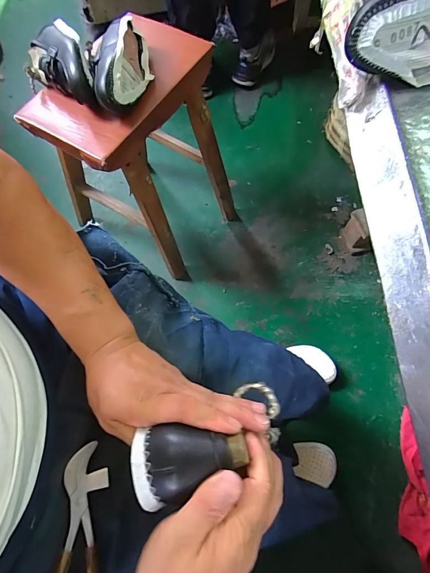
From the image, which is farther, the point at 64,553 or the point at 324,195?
the point at 324,195

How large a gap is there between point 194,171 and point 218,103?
323mm

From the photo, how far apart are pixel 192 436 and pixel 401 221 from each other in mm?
273

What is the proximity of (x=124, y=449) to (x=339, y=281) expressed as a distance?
851 mm

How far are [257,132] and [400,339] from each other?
1.134 metres

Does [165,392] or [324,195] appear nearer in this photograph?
[165,392]

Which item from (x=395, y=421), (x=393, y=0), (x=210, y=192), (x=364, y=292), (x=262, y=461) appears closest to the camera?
(x=262, y=461)

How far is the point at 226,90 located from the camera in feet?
4.187

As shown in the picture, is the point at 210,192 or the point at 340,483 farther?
the point at 210,192

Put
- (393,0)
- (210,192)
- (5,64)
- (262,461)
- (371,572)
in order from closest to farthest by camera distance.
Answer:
(262,461), (393,0), (371,572), (210,192), (5,64)

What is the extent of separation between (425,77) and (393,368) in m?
0.789

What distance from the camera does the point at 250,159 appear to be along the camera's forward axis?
1.230 m

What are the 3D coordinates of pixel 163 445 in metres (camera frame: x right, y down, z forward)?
(-0.040, 0.122, 0.256)

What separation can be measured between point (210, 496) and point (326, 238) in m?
0.979

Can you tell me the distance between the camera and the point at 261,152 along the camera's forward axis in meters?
1.224

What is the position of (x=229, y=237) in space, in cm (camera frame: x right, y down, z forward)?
(4.5, -16.4, 109.6)

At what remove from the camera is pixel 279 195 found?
1142 millimetres

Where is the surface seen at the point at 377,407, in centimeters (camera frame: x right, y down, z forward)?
(43.6, 32.5, 90.8)

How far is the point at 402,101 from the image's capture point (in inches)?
14.94

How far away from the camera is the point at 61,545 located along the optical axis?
1.061 feet

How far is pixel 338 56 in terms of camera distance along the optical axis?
44.4 centimetres

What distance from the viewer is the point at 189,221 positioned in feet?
3.705

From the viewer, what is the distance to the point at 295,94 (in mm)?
1266
